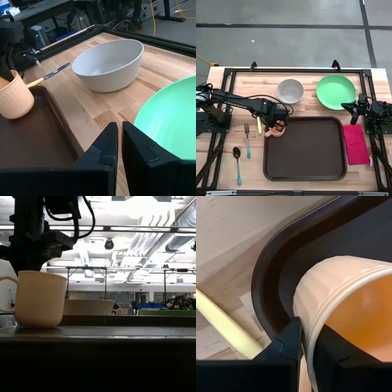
Input: How far laterally do the gripper fingers have to travel to be aligned with the knife at pixel x=213, y=318?
Output: Around 87mm left.
Input: How far must the end effector move forward until its tips are level with the knife at pixel x=213, y=318?
Output: Around 59mm to go.
